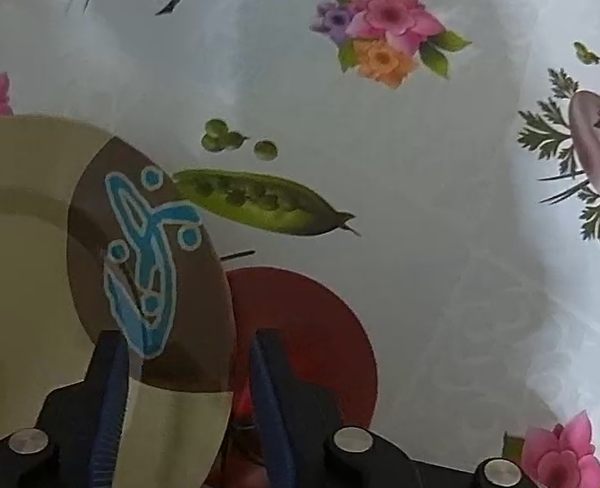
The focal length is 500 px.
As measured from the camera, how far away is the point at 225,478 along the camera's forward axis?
0.130 m

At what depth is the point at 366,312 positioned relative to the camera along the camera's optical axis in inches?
5.79

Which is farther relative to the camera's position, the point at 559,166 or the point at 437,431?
the point at 559,166

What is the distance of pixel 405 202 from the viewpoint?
0.158 metres

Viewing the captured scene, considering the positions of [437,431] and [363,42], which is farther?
[363,42]

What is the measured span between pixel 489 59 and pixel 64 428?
18.7cm

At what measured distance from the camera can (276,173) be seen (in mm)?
158

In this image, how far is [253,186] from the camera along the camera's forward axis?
15.6cm

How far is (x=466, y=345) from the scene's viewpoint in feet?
0.480

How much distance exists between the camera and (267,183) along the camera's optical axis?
15.6 centimetres

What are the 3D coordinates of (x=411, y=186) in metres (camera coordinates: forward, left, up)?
(0.160, -0.037, 0.018)

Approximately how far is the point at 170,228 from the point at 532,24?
0.175m

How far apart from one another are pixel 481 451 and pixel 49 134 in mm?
164

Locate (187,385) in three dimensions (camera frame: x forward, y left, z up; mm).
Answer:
(122, 27, -36)

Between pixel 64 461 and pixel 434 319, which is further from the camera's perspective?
pixel 434 319

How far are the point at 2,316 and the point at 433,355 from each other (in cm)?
13.0

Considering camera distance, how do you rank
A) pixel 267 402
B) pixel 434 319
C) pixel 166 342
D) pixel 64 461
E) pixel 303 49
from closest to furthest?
1. pixel 64 461
2. pixel 267 402
3. pixel 166 342
4. pixel 434 319
5. pixel 303 49

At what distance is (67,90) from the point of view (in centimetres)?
16.2

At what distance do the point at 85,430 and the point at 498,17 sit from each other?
20.8 cm

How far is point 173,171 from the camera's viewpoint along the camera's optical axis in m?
0.156

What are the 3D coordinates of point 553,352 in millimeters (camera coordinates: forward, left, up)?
(147, -85, -35)

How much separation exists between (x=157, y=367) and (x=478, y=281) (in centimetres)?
10.0

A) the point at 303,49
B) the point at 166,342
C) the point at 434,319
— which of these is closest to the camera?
the point at 166,342
